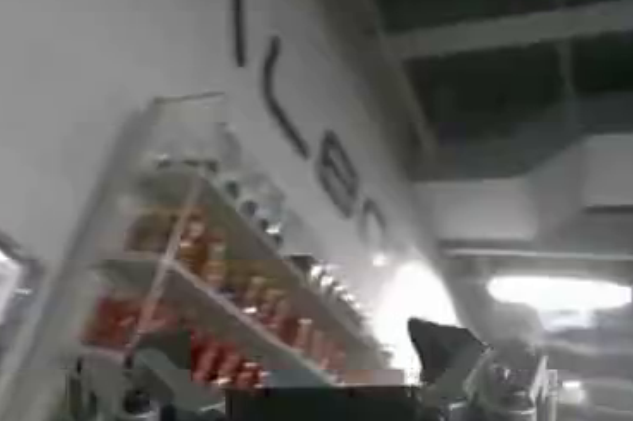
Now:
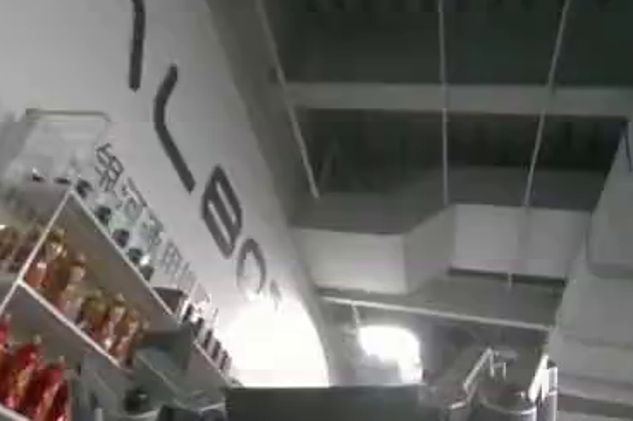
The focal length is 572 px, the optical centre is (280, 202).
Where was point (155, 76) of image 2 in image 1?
[259, 49]
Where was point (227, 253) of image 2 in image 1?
[348, 215]
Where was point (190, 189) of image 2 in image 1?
[304, 156]
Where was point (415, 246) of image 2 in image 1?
[544, 187]
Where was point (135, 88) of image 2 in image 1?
[241, 64]
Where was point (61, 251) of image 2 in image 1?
[200, 229]
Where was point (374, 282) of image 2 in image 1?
[501, 230]
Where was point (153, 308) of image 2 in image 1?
[286, 275]
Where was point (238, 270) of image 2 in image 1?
[359, 231]
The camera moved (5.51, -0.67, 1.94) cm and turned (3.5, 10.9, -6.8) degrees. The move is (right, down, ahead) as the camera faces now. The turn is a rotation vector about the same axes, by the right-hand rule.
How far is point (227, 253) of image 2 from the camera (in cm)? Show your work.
Same point in image 1: (348, 215)
Lens distortion: small
Corrected for the turn = (348, 215) rotated by (-3.5, -10.9, 6.8) degrees = (235, 251)
Parallax in x = 235 - 227 = 8 px, too small to triangulate
Estimated depth ≈ 397.0 cm
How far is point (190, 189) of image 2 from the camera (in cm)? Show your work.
Same point in image 1: (304, 156)
Lens distortion: small
Corrected for the turn = (304, 156) rotated by (-3.5, -10.9, 6.8) degrees = (198, 187)
Parallax in x = 198 - 190 = 8 px, too small to triangulate
Estimated depth ≈ 339.3 cm
